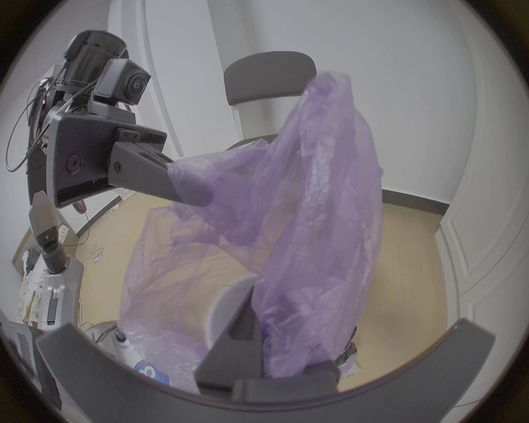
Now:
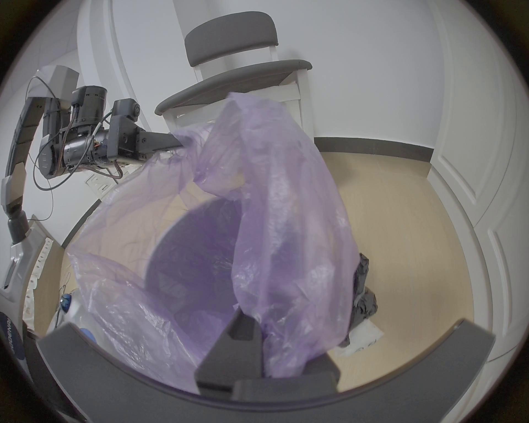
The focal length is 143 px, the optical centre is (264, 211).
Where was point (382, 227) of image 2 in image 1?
[381, 286]
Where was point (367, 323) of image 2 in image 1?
[348, 360]
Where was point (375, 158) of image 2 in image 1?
[390, 209]
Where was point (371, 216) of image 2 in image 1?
[374, 275]
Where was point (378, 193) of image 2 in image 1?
[386, 251]
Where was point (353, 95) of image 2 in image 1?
[380, 148]
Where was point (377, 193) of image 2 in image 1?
[384, 251]
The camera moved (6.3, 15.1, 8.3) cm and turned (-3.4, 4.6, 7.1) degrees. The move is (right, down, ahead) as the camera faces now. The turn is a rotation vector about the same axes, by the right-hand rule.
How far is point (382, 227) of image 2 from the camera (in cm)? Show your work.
In image 1: (381, 286)
Lens distortion: too large to triangulate
Estimated depth: about 36.9 cm
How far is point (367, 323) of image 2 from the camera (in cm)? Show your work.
In image 1: (348, 360)
Lens distortion: too large to triangulate
Estimated depth: about 18.1 cm
